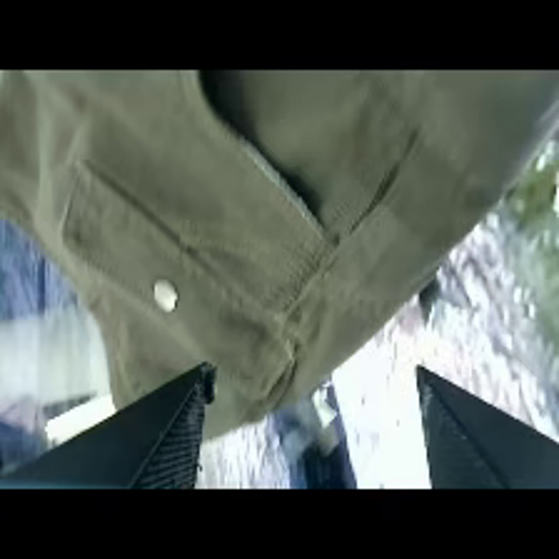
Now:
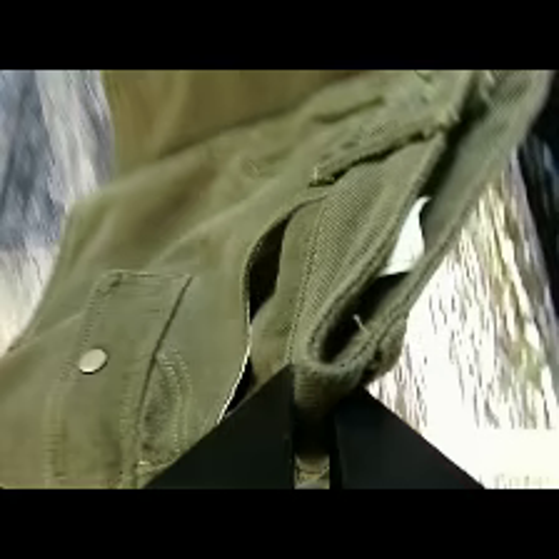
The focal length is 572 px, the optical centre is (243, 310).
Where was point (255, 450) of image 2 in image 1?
on the gripper
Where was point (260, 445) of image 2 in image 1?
on the gripper
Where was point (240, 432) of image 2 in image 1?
on the gripper
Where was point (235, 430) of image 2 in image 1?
on the gripper
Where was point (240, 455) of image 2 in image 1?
on the gripper
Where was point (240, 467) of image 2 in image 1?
on the gripper
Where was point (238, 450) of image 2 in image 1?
on the gripper
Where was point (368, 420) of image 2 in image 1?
on the gripper
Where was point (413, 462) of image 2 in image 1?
on the gripper
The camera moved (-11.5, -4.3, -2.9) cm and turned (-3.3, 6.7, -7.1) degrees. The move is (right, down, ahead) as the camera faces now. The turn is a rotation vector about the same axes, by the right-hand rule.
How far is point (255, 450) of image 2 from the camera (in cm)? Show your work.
In image 1: it moves with the camera, so can't triangulate
Depth ≈ 11.2 cm
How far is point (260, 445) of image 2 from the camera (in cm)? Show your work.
In image 1: it moves with the camera, so can't triangulate
Depth ≈ 11.4 cm
